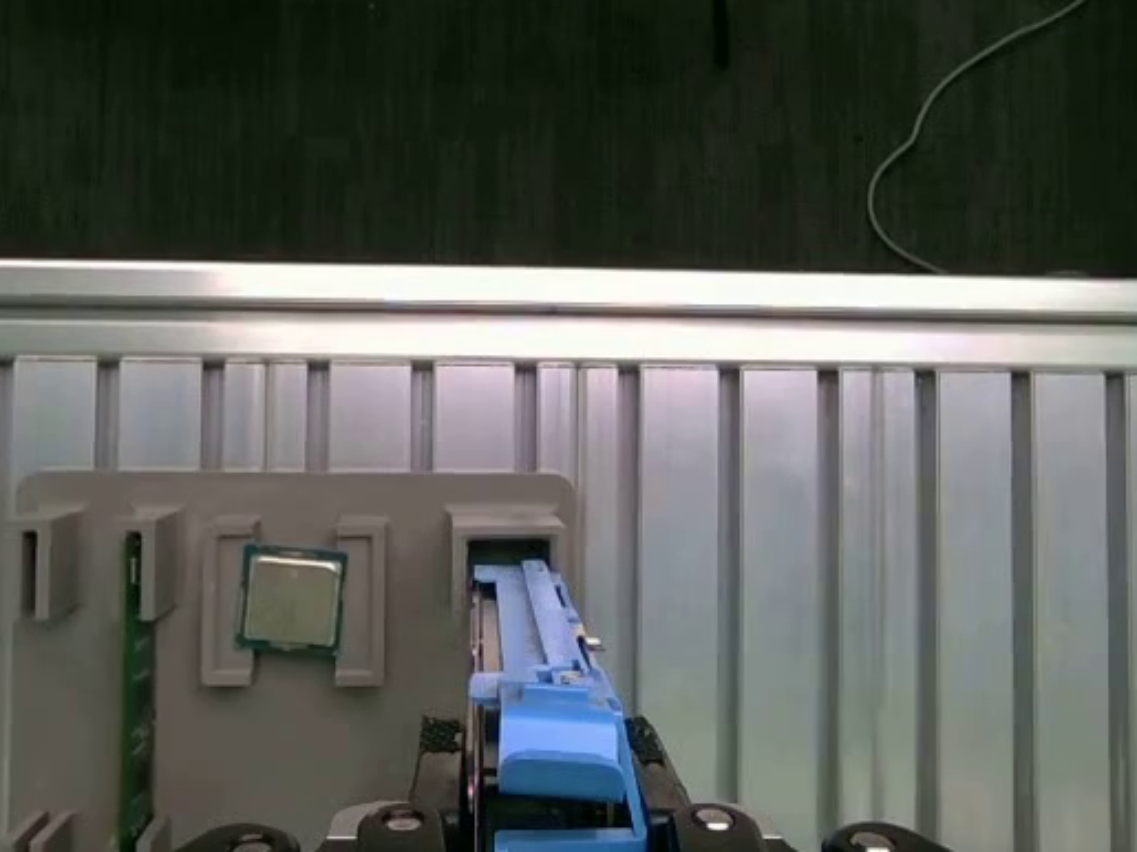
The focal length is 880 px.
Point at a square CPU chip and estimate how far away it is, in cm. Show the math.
Pixel: (294, 599)
Edge pixels: (286, 652), (295, 549)
Size in pixels = √((295 - 286)² + (652 - 549)²) = 103 px
Real size ≈ 3.7 cm
Distance = focal length × real size / size in pixels = 880 × 3.7 / 103 = 31.6 cm
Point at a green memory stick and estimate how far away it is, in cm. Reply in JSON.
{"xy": [133, 689], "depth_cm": 29.8}
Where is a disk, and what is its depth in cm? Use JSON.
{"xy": [546, 714], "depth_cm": 13.5}
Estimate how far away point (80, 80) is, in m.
1.16
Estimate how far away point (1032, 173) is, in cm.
121.9
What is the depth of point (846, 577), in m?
0.34
